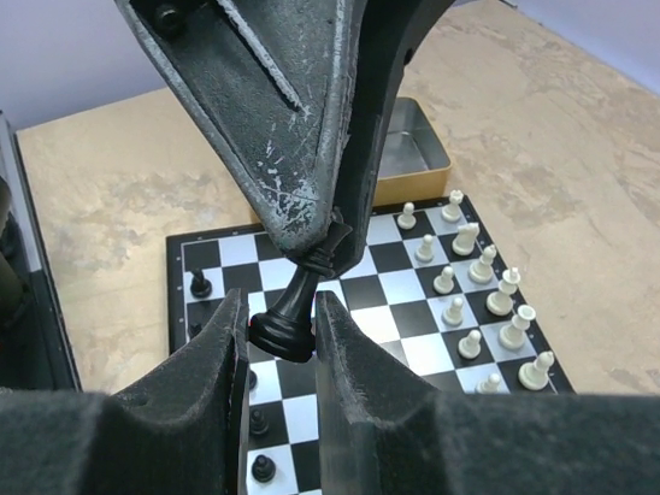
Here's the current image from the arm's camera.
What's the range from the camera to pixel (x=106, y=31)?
Around 58.8 cm.

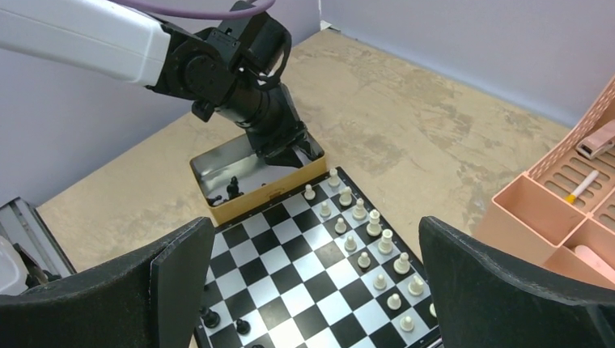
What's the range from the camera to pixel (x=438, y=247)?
Around 12.4 cm.

